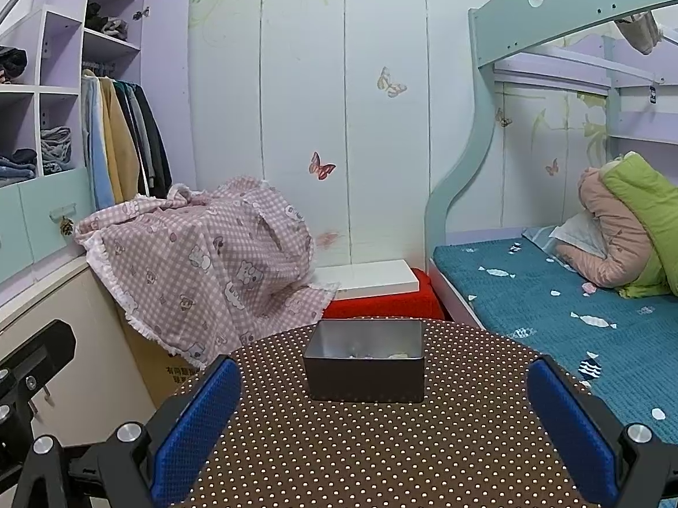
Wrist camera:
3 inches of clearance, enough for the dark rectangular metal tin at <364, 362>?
No

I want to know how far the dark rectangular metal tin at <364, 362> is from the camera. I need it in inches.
15.5

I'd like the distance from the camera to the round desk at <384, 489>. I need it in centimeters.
28.9

